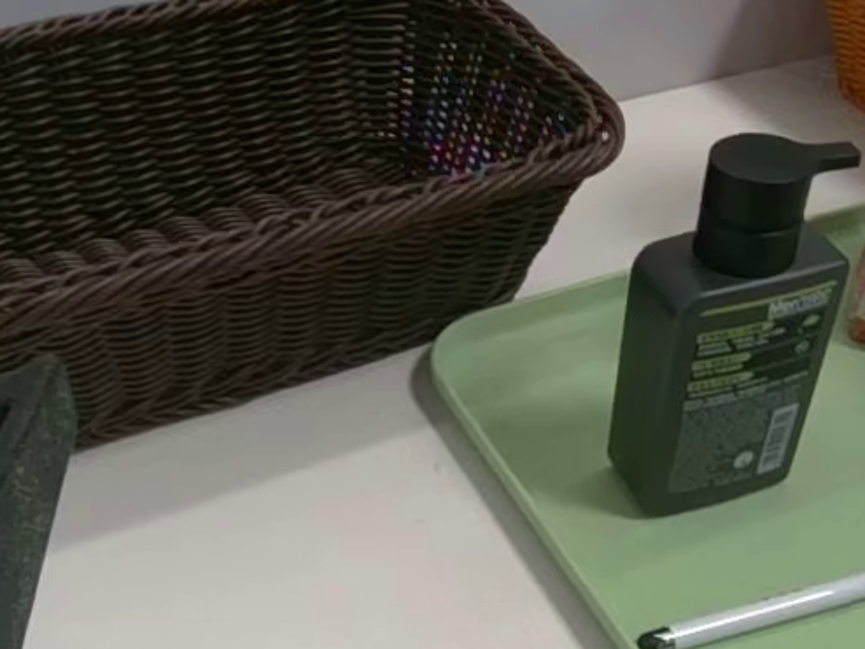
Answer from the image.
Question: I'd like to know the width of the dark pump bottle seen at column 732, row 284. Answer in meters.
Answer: About 0.068 m across.

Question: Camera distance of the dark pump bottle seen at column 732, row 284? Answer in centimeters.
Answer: Estimated at 34.9 cm.

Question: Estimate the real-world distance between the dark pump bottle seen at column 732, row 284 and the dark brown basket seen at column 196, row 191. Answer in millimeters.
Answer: The distance is about 299 mm.

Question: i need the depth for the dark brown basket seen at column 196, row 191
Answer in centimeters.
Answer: Somewhere near 55.6 cm.

